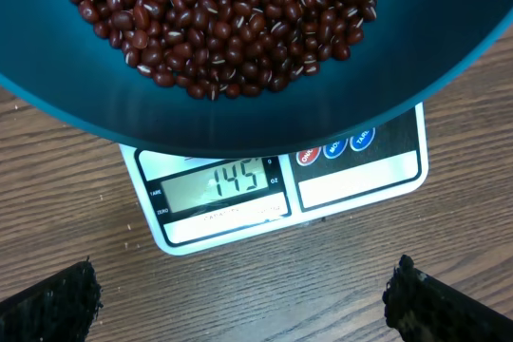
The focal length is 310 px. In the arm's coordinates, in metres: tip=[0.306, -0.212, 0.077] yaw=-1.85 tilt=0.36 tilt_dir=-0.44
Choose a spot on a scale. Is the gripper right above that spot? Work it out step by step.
Scale: at (276, 190)
Going straight down, the gripper lands at: (240, 222)
Offset right in the picture ≈ 0.019 m
Offset up in the picture ≈ 0.018 m
Picture right, in the arm's axes = (cos(yaw), sin(yaw)) = (cos(-1.85), sin(-1.85)) = (-0.276, -0.961)
Picture up, in the arm's axes = (-sin(yaw), cos(yaw)) = (0.961, -0.276)
Move = offset right × picture right + offset up × picture up = 0.019 × (-0.276, -0.961) + 0.018 × (0.961, -0.276) = (0.012, -0.023) m
New position = tip + move = (0.306, -0.212) + (0.012, -0.023) = (0.318, -0.235) m
Length of the move = √(0.012² + (-0.023)²) = 0.026 m
Lined up (within 0.02 m)? 0.026 ≥ 0.02, so no
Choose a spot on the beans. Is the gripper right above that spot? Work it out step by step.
Beans: at (229, 38)
Going straight down, the gripper lands at: (240, 222)
Offset right in the picture ≈ -0.006 m
Offset up in the picture ≈ 0.083 m
Picture right, in the arm's axes = (cos(yaw), sin(yaw)) = (cos(-1.85), sin(-1.85)) = (-0.276, -0.961)
Picture up, in the arm's axes = (-sin(yaw), cos(yaw)) = (0.961, -0.276)
Move = offset right × picture right + offset up × picture up = -0.006 × (-0.276, -0.961) + 0.083 × (0.961, -0.276) = (0.081, -0.017) m
New position = tip + move = (0.306, -0.212) + (0.081, -0.017) = (0.387, -0.229) m
Length of the move = √(0.081² + (-0.017)²) = 0.083 m
Lined up (within 0.02 m)? 0.083 ≥ 0.02, so no
